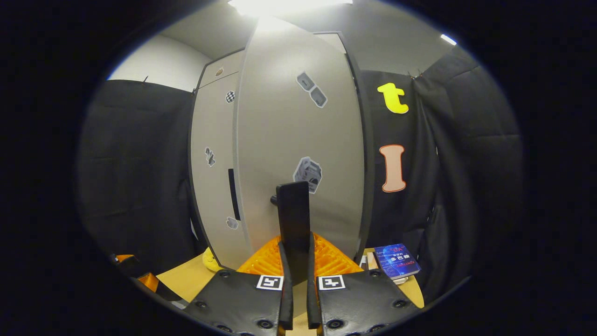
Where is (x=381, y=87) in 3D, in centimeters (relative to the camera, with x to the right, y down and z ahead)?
(55.2, -64.9, 76.1)

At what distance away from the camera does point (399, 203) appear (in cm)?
78.0

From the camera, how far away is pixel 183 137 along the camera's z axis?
3.242 feet

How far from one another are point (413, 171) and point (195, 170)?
1.098 metres

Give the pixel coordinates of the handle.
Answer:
(293, 219)

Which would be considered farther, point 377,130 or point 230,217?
point 377,130

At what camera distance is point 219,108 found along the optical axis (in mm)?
359

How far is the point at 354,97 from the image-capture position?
0.857ft

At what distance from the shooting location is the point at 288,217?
0.124 m

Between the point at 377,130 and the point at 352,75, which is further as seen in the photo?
the point at 377,130

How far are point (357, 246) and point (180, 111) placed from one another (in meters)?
1.570

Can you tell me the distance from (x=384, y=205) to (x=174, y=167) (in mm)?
1567

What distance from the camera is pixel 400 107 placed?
2.402 feet

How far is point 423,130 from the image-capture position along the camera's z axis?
685mm

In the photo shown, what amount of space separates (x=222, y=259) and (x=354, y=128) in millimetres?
665

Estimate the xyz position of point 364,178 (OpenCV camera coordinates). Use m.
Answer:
(0.129, 0.016, 0.281)

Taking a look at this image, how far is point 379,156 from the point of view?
0.795 metres

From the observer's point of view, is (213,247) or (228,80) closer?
(228,80)
